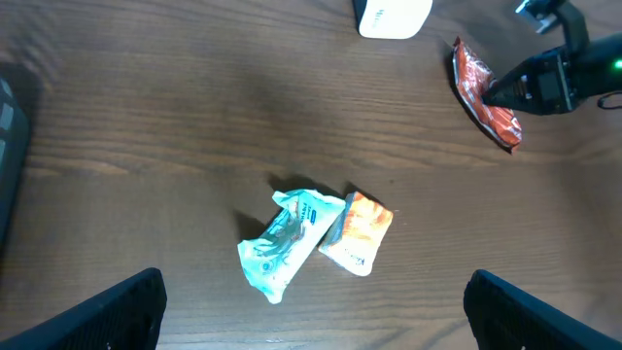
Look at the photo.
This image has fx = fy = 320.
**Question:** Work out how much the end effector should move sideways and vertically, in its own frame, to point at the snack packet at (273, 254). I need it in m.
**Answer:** 0.038 left; 0.125 down

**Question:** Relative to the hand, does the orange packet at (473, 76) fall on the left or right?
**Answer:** right

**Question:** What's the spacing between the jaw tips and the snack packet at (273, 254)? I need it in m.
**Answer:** 0.208

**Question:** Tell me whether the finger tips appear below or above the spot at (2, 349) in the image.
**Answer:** above

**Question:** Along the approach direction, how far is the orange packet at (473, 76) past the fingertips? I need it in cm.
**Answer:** 37.0

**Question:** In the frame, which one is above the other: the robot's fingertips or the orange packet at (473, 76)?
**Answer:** the orange packet at (473, 76)

